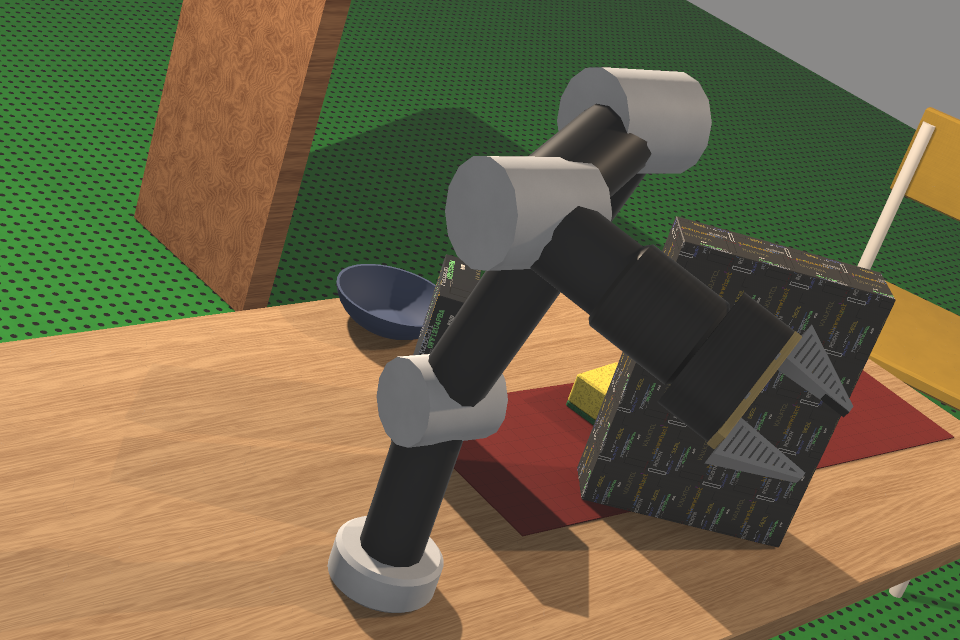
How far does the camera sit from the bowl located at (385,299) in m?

1.79 m

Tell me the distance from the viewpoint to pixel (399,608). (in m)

1.32 m

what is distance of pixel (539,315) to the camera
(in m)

1.19 m

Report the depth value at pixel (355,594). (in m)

1.31 m

